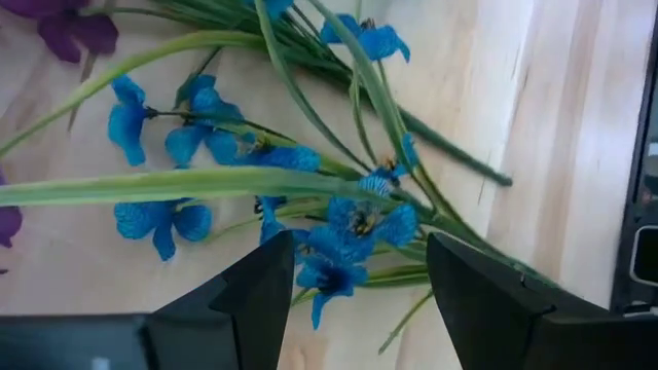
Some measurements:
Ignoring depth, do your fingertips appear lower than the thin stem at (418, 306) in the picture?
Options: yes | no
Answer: no
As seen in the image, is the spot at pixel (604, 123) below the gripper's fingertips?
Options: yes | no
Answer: no
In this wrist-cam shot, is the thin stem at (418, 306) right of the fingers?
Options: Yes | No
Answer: Yes
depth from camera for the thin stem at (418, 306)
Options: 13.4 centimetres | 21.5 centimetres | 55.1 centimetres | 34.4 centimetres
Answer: 21.5 centimetres
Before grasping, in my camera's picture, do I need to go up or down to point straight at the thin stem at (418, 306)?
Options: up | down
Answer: down
